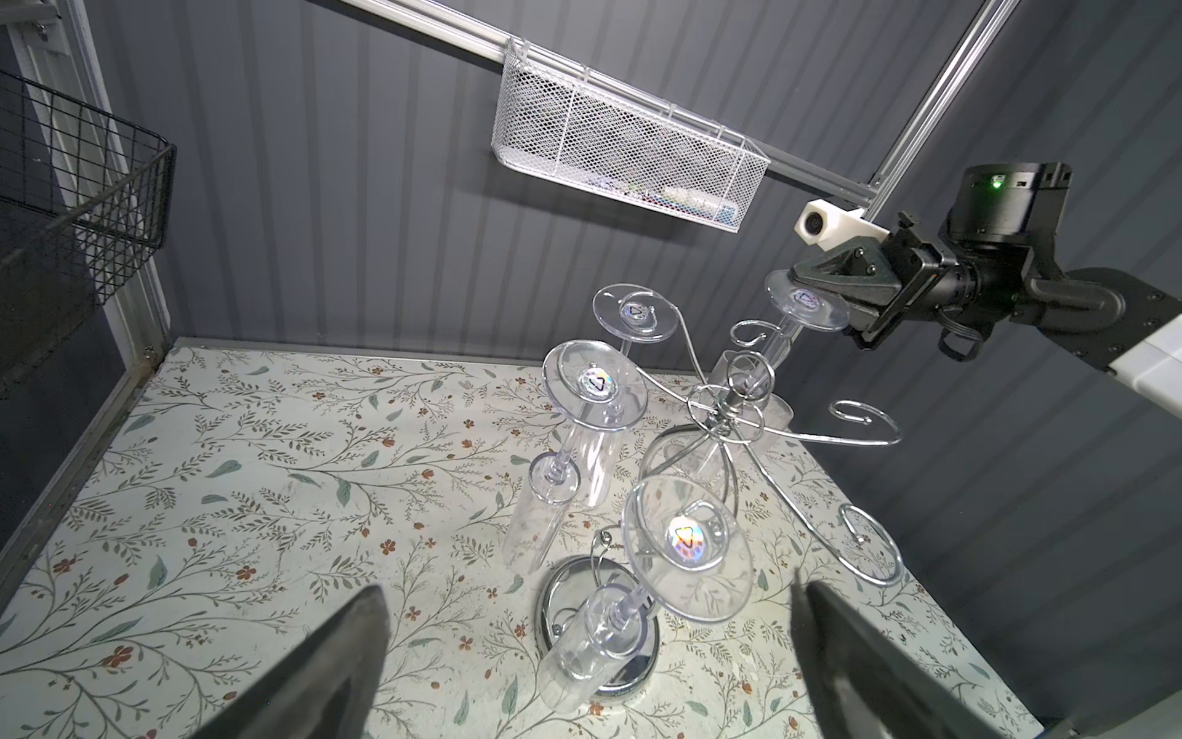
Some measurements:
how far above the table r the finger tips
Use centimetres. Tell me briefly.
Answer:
I'd estimate 39.0 centimetres.
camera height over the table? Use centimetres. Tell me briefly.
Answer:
The camera is at 48.1 centimetres.
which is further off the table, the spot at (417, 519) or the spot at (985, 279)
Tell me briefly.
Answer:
It's the spot at (985, 279).
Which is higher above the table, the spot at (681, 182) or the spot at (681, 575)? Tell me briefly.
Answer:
It's the spot at (681, 182).
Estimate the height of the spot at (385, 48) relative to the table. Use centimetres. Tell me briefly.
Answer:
Its height is 41.0 centimetres.
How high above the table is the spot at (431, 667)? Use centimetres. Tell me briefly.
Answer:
It's 0.0 centimetres up.
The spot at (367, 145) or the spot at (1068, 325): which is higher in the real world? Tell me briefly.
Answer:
It's the spot at (1068, 325).
